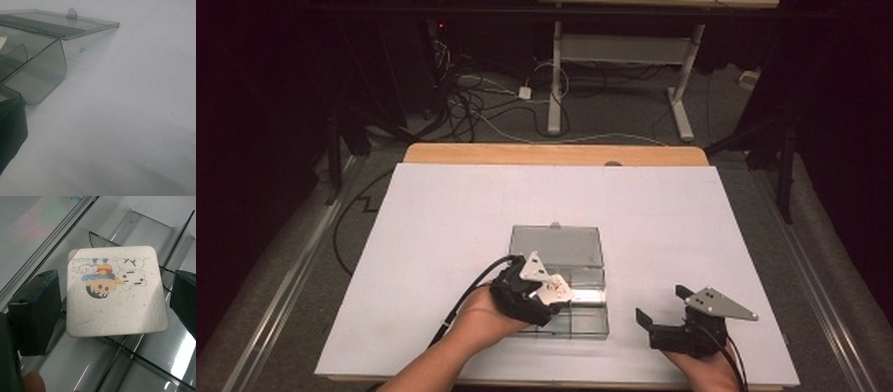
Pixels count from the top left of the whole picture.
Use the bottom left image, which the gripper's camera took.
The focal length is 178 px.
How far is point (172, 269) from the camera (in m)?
0.15
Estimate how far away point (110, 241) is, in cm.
15.7
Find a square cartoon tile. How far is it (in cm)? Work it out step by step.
Pixel: (115, 290)
Opposite edges: (67, 293), (163, 288)
Span in the image = √((163 − 67)² + (293 − 288)²) = 96 px
Real span ≈ 5.3 cm
Depth = focal length × real span / span in the image = 178 × 5.3 / 96 = 9.8 cm
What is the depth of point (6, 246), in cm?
15.5
